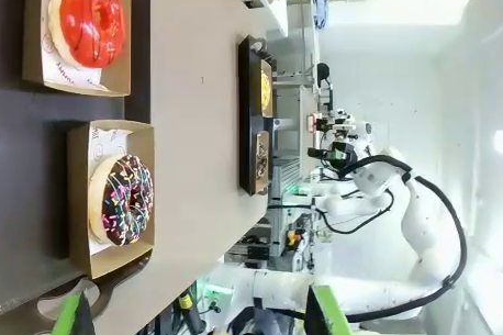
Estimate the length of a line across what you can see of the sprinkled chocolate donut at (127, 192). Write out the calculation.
Actual size ≈ 8.8 cm
Opposite edges: (122, 156), (122, 244)
Size in pixels = 244 − 156 = 88 px
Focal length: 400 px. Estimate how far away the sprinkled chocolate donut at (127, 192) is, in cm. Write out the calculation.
Distance = focal length × actual size / size in pixels = 400 × 8.8 / 88 = 40.0 cm
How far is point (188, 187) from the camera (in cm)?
64.4
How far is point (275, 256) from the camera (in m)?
2.787
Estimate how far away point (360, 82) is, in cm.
446.3
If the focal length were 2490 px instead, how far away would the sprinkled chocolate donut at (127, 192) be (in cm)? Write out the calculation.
Distance = focal length × actual size / size in pixels = 2490 × 8.8 / 88 = 249.0 cm
